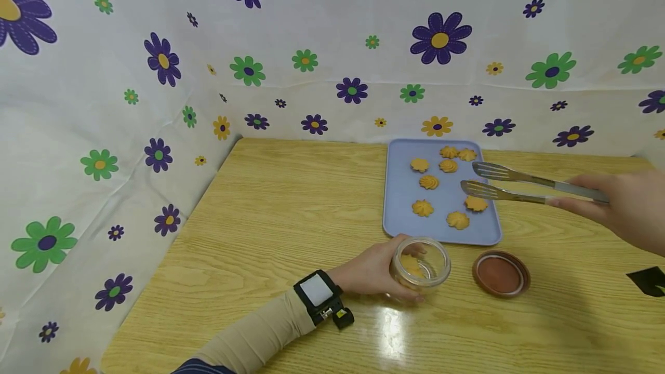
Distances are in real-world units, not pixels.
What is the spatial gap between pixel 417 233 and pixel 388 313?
165 millimetres

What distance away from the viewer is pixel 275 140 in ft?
2.423

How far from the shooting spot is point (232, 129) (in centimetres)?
73.9

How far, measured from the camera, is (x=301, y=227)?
21.67 inches

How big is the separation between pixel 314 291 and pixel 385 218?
0.228 meters

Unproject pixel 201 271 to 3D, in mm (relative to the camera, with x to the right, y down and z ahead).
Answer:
(-271, 180, 504)

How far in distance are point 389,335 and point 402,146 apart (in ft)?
1.482

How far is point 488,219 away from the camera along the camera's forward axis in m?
0.520

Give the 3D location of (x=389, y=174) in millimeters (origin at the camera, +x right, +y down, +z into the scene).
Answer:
(105, -31, 610)

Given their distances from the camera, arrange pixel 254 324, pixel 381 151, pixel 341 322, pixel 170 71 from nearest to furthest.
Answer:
pixel 254 324 < pixel 341 322 < pixel 170 71 < pixel 381 151

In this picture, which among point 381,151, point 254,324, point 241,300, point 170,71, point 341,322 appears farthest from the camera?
point 381,151

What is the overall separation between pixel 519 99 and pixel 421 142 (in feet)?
0.720

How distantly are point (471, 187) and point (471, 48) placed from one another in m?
0.289

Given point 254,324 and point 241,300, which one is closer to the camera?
point 254,324

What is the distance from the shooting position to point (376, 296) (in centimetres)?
45.3

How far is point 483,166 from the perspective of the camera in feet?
1.355

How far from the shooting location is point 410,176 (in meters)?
0.607

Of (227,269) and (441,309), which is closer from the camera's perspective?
(441,309)

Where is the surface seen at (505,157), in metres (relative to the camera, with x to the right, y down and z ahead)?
(0.388, -0.078, 0.636)

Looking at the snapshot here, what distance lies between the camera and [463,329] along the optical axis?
412mm

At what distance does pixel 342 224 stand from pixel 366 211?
0.058m

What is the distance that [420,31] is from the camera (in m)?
0.467

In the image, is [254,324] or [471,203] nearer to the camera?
[254,324]
